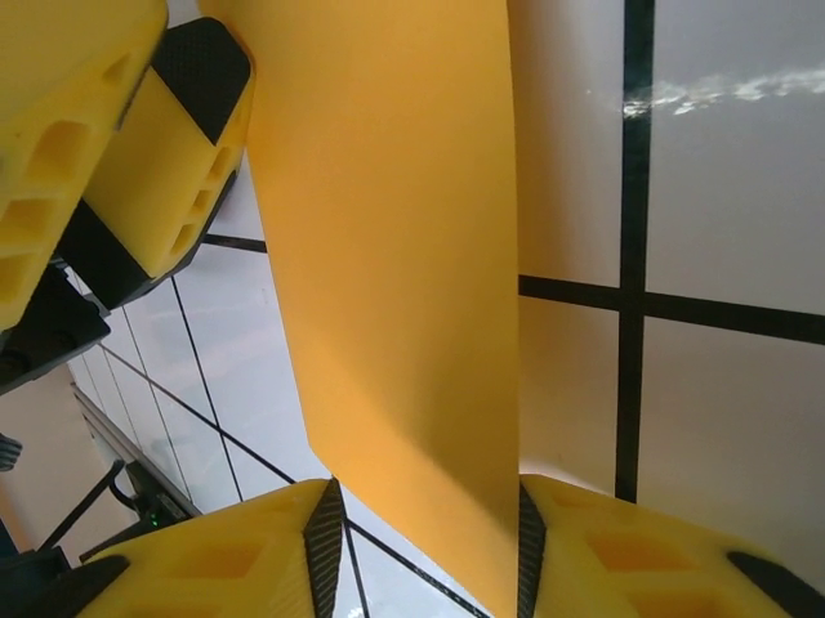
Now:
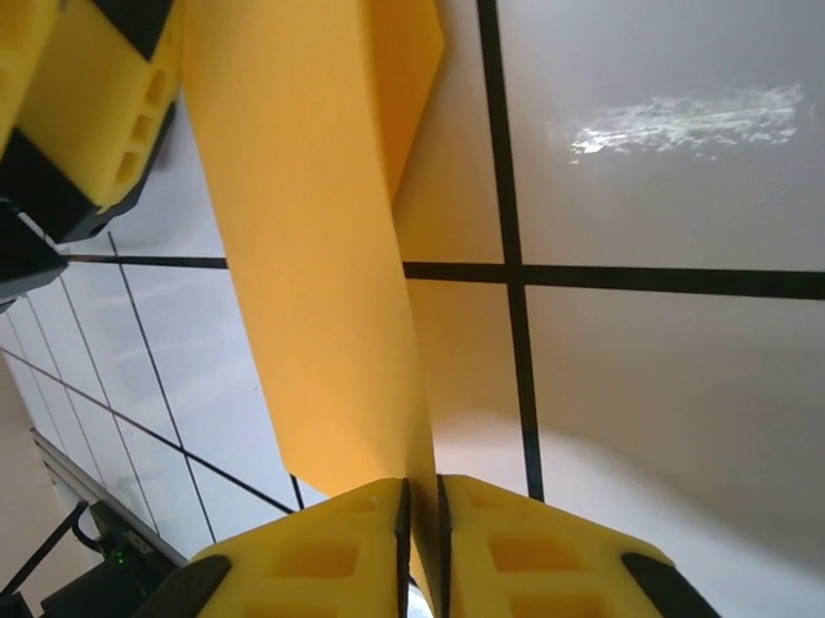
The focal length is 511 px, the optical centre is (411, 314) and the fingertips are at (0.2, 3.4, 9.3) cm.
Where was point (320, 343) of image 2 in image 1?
[375, 343]
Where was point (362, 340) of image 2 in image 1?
[432, 351]
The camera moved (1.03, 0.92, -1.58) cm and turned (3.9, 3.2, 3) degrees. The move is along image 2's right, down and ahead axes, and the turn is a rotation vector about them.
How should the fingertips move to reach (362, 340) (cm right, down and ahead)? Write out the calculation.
Same point in image 1: (432, 351)
Lens distortion: small
Without the rotation = (432, 351) rotated by (-3.9, -3.2, -3) degrees = (406, 386)
Parallax in y = 386 - 340 = 46 px
Pixels from centre = 386 - 314 = 72 px
Depth = (focal length · move down - pixels from centre · move ahead) / parallax = (511 · 0.92 - 72 · (-1.58)) / 46 = (470.12 - (-113.76)) / 46 = 583.88 / 46 = 12.7 cm
Right of the camera = (x - centre x) · depth / focal length = (362 - 411) · 12.7 / 511 = -1.2 cm
Down from the camera = (y - centre y) · depth / focal length = (340 - 314) · 12.7 / 511 = 0.6 cm
Offset = (right, down, depth) - fingertips = (-1.2, 0.6, 12.7) - (0.2, 3.4, 9.3) = (-1.4, -2.8, 3.4) cm
If I closed now, would that point be between the fingertips? no
